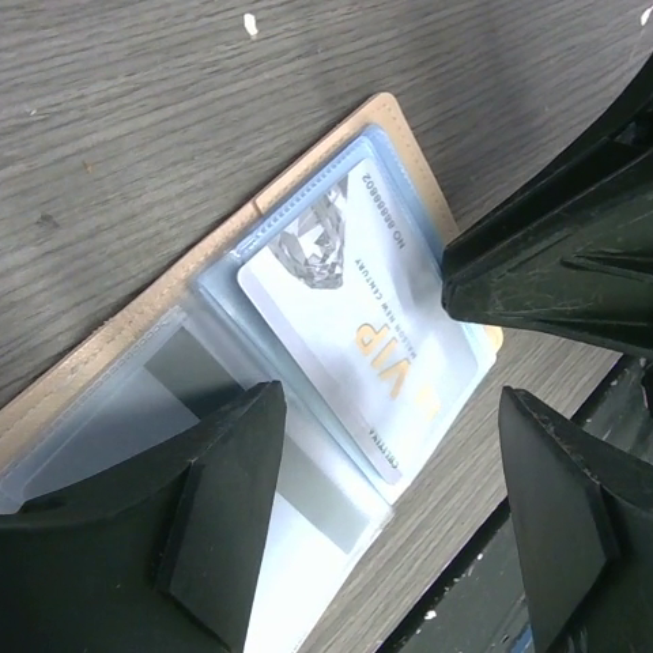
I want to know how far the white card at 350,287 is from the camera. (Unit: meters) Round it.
0.17
